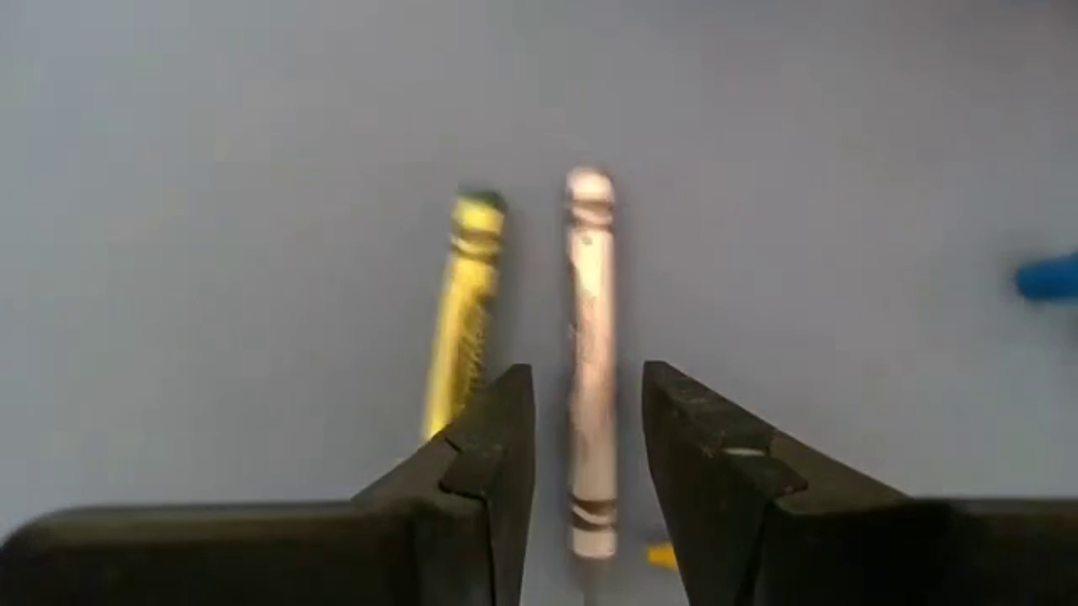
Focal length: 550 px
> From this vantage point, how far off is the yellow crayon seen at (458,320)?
The yellow crayon seen at (458,320) appears at a camera distance of 0.108 m.
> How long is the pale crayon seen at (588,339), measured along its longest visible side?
The longest side of the pale crayon seen at (588,339) is approximately 0.078 m.
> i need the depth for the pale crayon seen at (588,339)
The estimated depth of the pale crayon seen at (588,339) from the camera is 0.110 m.
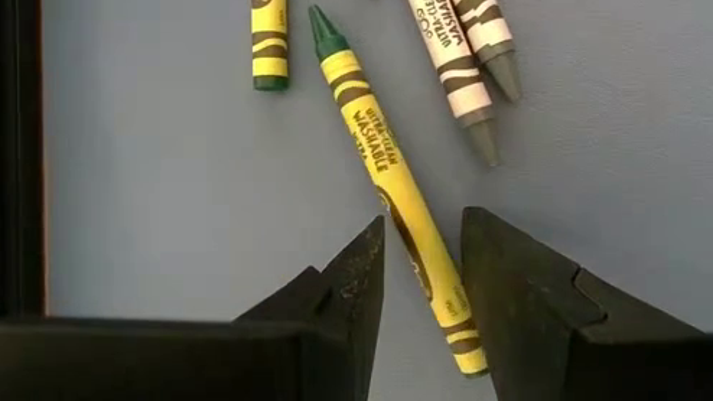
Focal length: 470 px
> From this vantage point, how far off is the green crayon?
The green crayon appears at a camera distance of 0.109 m.
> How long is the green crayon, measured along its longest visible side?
The longest side of the green crayon is approximately 0.096 m.
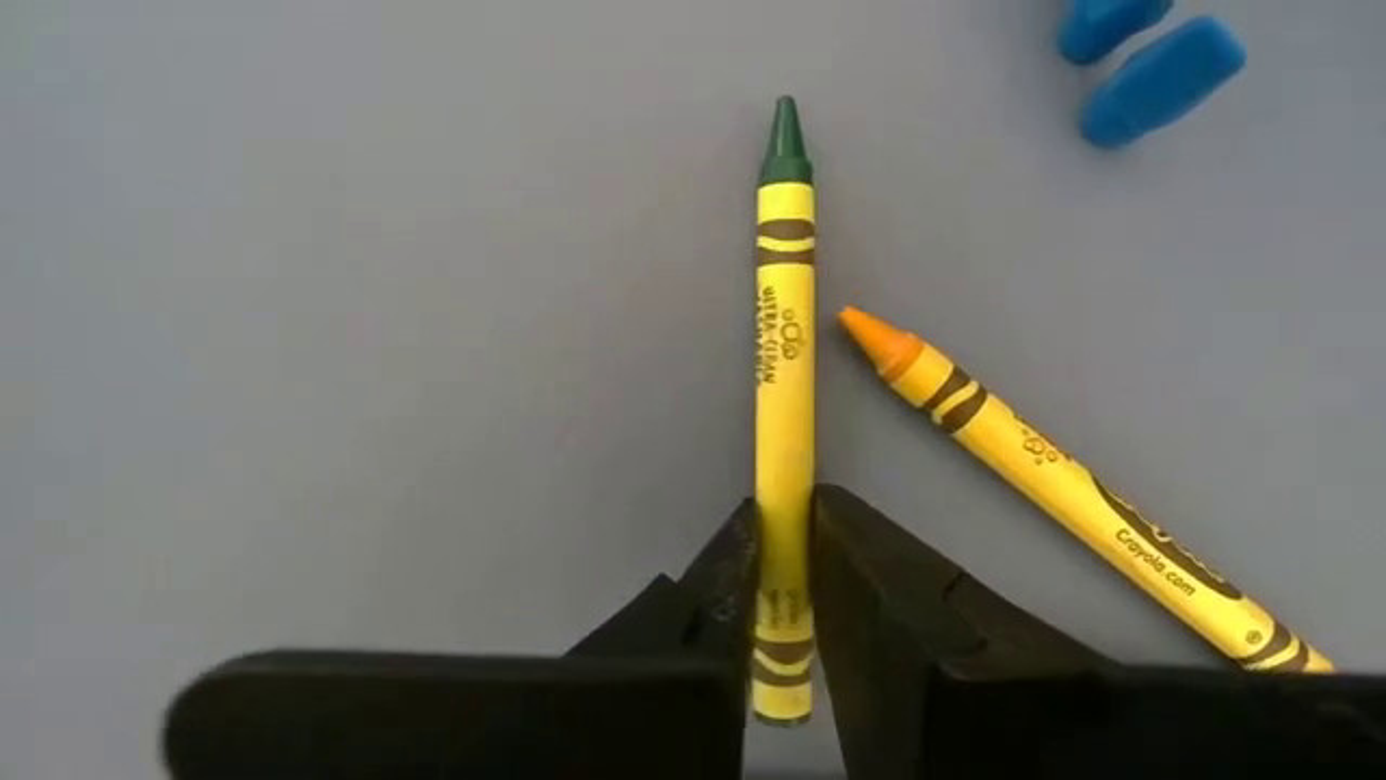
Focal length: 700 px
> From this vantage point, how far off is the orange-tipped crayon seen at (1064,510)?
The orange-tipped crayon seen at (1064,510) appears at a camera distance of 0.100 m.
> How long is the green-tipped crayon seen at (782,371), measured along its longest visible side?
The longest side of the green-tipped crayon seen at (782,371) is approximately 0.089 m.
